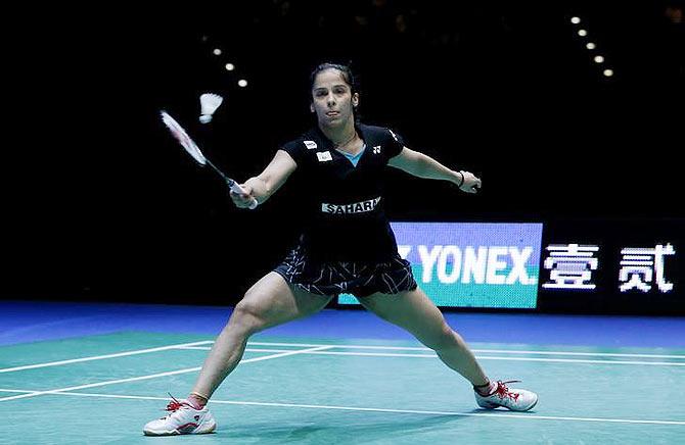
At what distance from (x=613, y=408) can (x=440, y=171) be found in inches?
63.4

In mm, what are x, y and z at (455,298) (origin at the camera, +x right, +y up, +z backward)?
(1197, -807, -24703)

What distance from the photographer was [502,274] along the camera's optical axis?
963 inches

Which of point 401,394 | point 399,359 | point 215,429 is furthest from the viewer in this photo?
point 399,359

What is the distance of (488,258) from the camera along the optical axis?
80.0ft

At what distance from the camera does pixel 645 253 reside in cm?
2398

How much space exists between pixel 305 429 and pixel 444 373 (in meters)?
4.36

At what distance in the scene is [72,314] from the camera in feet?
80.1

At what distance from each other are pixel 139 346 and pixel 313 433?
8.14 m

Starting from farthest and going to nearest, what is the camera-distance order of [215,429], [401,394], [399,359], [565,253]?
[565,253]
[399,359]
[401,394]
[215,429]

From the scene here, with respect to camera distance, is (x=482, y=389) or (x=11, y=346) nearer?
(x=482, y=389)

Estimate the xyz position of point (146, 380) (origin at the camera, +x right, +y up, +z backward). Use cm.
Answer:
(-116, -94, -1385)

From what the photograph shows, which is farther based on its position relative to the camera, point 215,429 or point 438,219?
point 438,219

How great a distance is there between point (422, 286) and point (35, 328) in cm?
496

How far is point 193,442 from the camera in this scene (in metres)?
9.49

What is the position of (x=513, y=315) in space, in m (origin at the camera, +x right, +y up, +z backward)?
(1.78, -0.97, -24.25)

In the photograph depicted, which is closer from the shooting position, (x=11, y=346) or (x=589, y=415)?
(x=589, y=415)

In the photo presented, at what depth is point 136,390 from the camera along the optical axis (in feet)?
42.2

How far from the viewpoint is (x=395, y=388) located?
13187 mm

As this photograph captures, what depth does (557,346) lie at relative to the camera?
60.0 feet

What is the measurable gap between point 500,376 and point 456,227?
10.2m

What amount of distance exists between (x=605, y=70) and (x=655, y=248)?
364 cm

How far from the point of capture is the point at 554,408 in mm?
11547
